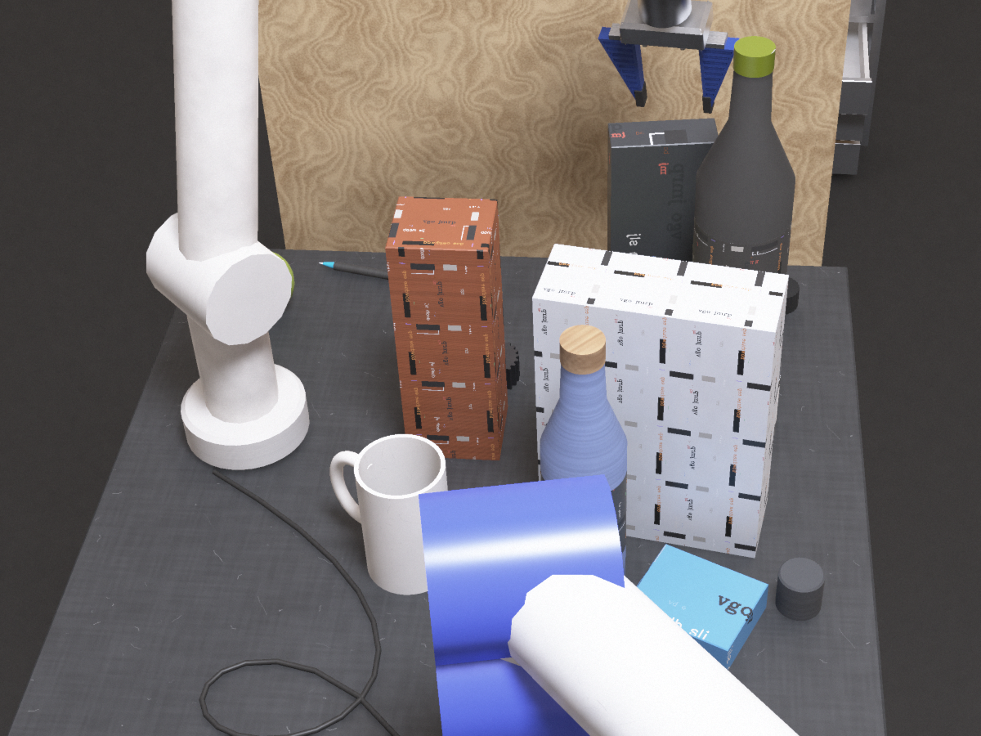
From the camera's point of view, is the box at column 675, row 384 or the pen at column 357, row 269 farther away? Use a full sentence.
From the camera's viewpoint, the farther of the pen at column 357, row 269 and the box at column 675, row 384 is the pen.
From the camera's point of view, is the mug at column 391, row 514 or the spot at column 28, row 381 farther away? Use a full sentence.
From the camera's viewpoint, the farther of the spot at column 28, row 381 and the mug at column 391, row 514 is the spot at column 28, row 381.
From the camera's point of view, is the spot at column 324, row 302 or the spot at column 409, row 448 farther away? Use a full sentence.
From the camera's viewpoint, the farther of the spot at column 409, row 448 and the spot at column 324, row 302 is the spot at column 324, row 302.
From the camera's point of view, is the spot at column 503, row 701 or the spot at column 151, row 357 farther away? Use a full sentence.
From the camera's viewpoint, the farther of the spot at column 151, row 357 and the spot at column 503, row 701 is the spot at column 151, row 357.
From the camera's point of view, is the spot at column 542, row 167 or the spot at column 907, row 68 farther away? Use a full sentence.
From the camera's viewpoint, the farther of the spot at column 907, row 68 and the spot at column 542, row 167 is the spot at column 907, row 68.
